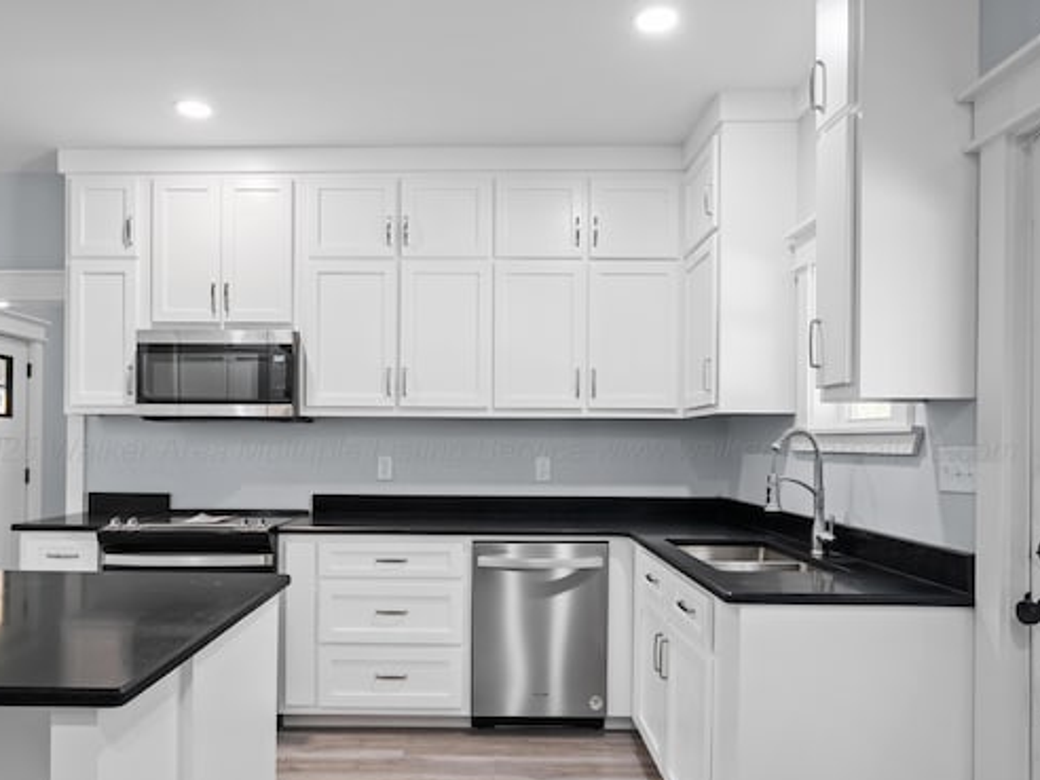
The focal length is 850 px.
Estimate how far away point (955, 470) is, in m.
2.144
